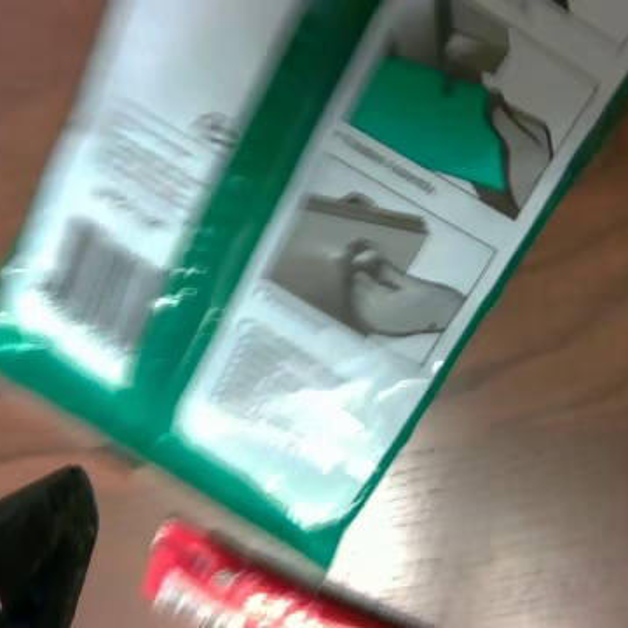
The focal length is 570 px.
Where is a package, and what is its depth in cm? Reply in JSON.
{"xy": [248, 293], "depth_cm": 16.1}
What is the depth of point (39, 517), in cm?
8.0
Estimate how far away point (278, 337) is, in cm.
16.4
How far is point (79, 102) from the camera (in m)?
0.173
